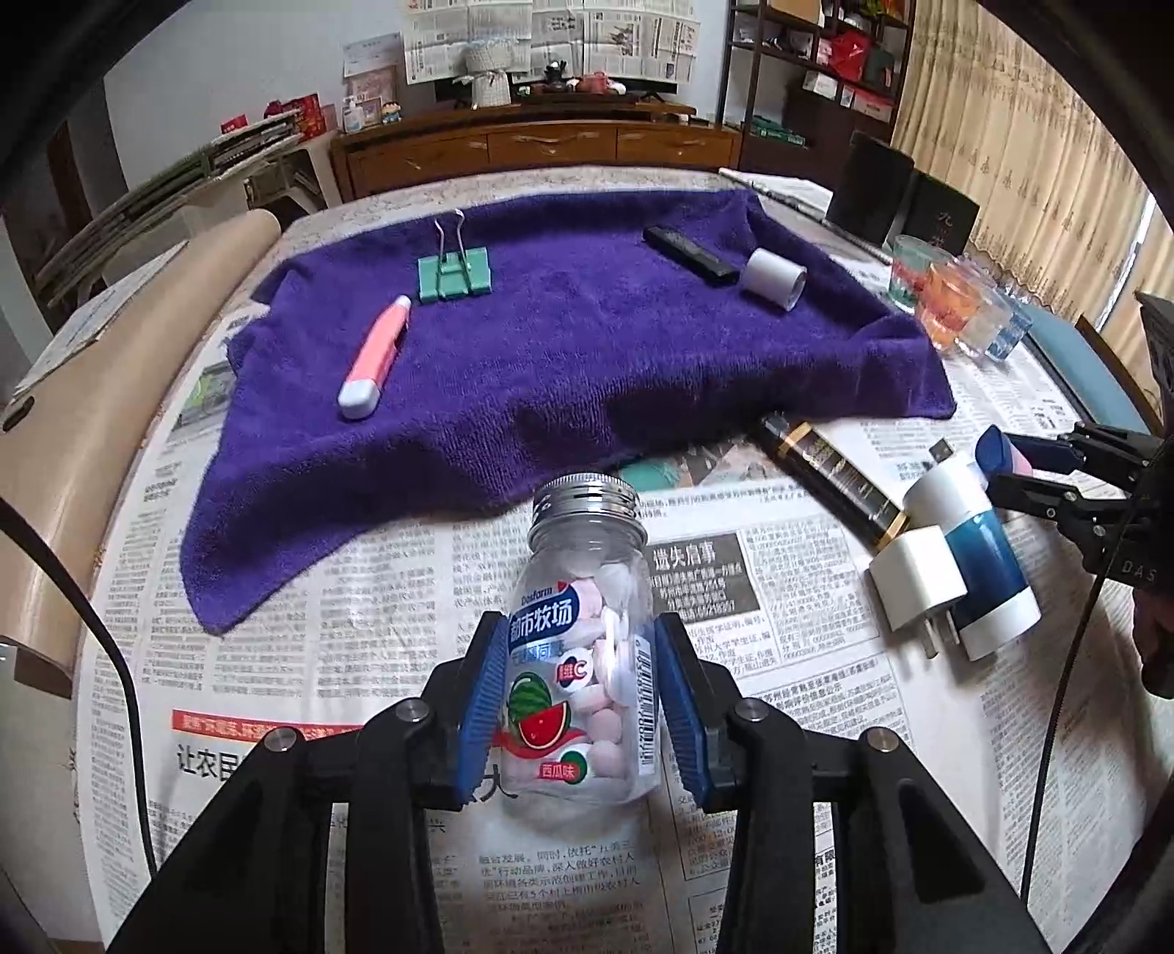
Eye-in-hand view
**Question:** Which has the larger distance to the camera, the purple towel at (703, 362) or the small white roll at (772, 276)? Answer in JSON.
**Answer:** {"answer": "small white roll"}

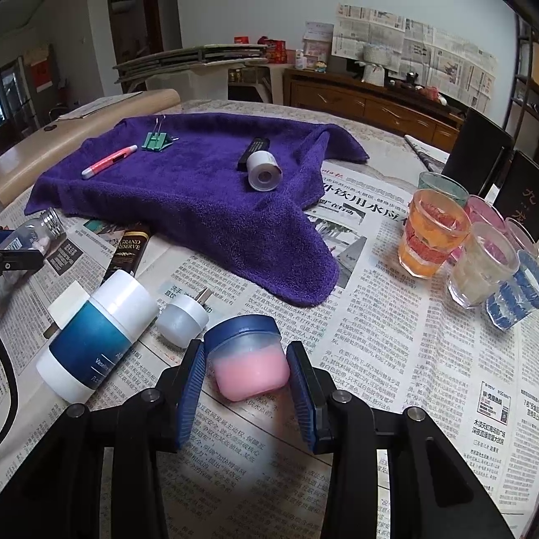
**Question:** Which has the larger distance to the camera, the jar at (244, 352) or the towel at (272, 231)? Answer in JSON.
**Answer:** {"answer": "towel"}

